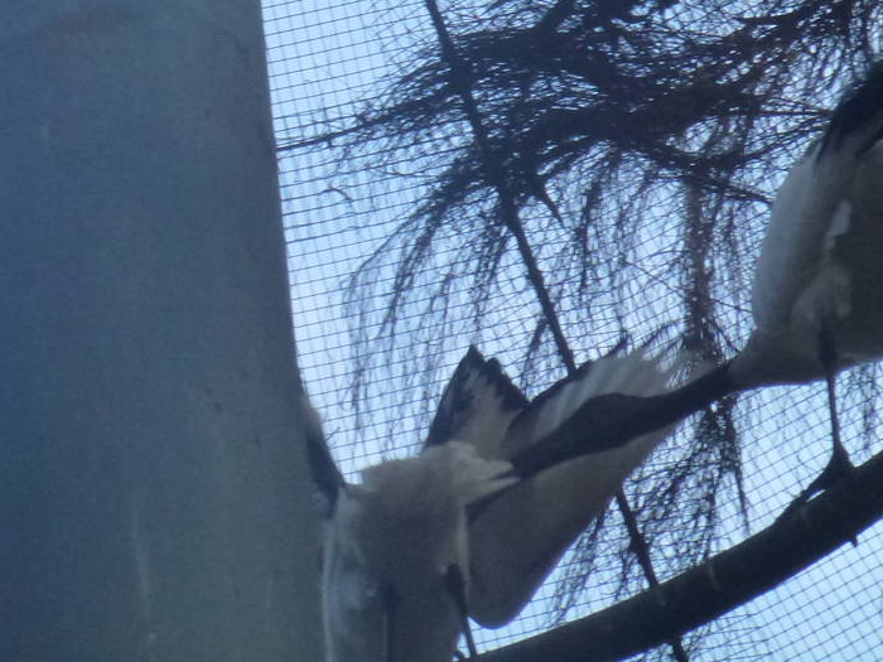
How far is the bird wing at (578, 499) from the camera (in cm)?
1105.0
